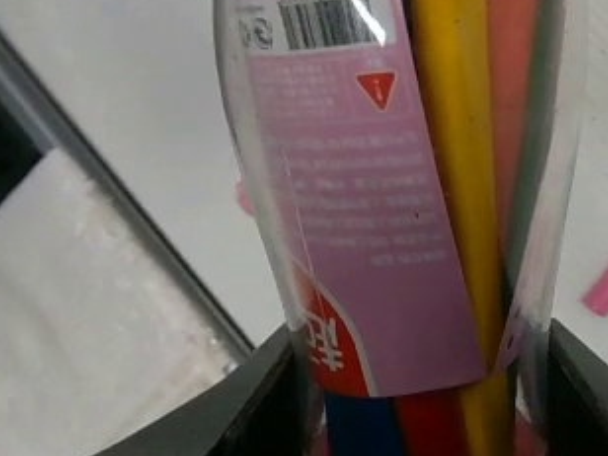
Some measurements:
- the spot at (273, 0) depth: 88 millimetres
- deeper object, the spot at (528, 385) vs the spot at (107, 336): the spot at (107, 336)
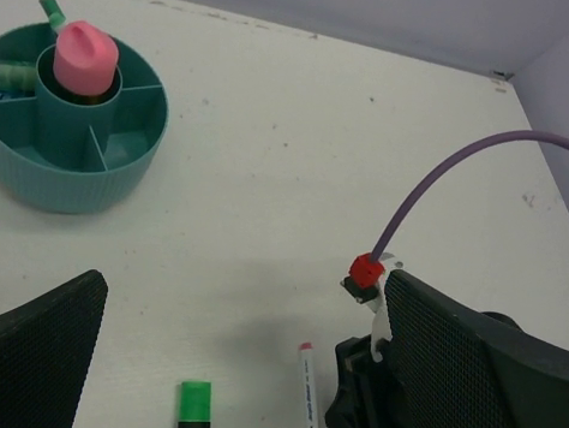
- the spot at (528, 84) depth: 931 millimetres
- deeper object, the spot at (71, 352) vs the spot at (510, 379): the spot at (71, 352)
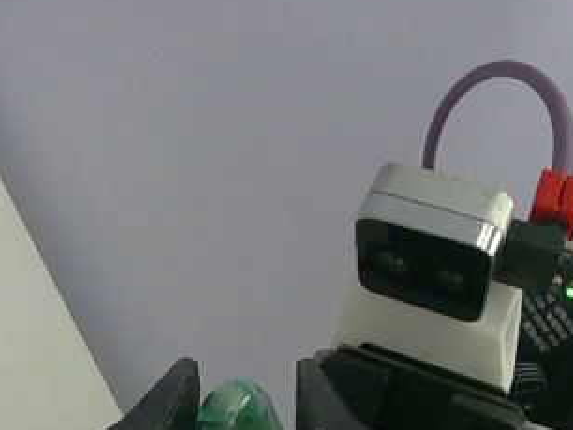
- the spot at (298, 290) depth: 816 millimetres
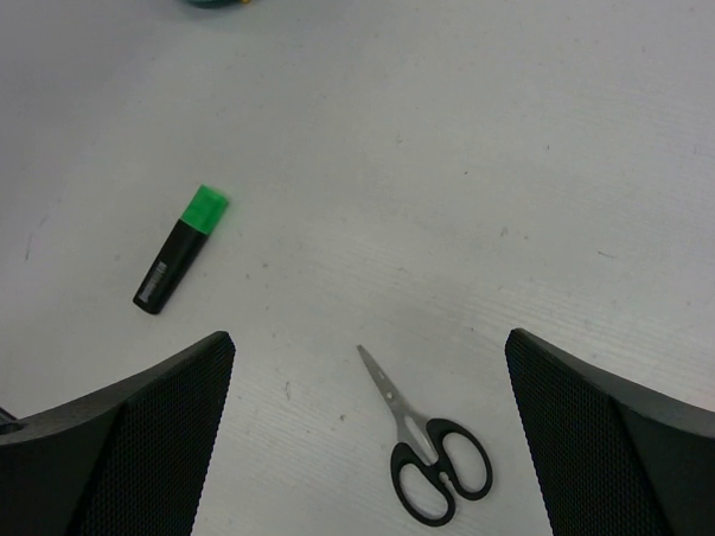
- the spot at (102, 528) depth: 78 millimetres
